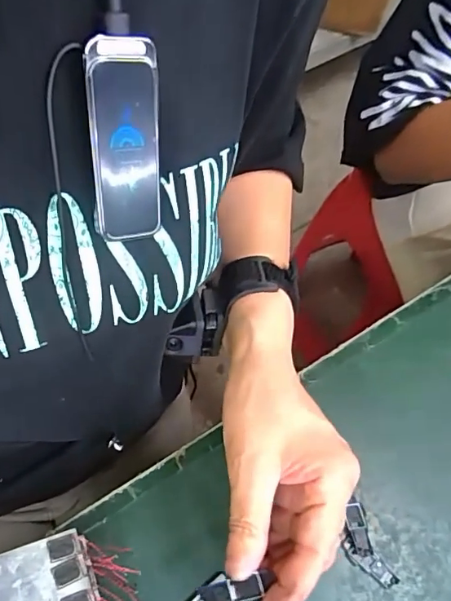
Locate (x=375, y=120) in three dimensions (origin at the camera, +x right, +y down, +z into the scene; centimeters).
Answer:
(16.4, -18.9, 62.0)

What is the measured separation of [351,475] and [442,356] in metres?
0.20

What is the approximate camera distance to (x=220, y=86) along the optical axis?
23.9 cm

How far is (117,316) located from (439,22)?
505mm

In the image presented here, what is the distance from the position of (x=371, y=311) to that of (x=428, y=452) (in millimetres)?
496

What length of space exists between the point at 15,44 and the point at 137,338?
12.4cm

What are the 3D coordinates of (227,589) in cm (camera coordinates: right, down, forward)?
(0.2, 15.1, 22.3)

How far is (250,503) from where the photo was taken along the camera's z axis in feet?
0.76

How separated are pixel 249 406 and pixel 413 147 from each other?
0.45 meters

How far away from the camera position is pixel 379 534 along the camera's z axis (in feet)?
1.01

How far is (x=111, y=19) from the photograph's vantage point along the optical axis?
0.586ft

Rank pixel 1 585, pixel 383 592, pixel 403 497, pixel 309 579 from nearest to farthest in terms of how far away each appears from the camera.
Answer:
pixel 309 579
pixel 1 585
pixel 383 592
pixel 403 497

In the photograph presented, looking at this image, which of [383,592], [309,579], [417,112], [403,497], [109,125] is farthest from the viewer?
[417,112]

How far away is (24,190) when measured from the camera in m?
0.18

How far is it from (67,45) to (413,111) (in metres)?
0.49

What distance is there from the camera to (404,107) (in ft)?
1.95

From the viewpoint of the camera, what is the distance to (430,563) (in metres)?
0.30

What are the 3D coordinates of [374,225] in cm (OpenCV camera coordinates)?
(23.5, -10.4, 84.6)

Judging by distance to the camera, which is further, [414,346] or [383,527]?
[414,346]

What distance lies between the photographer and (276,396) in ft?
0.83

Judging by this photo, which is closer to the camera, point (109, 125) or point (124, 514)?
point (109, 125)

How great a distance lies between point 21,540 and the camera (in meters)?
0.39
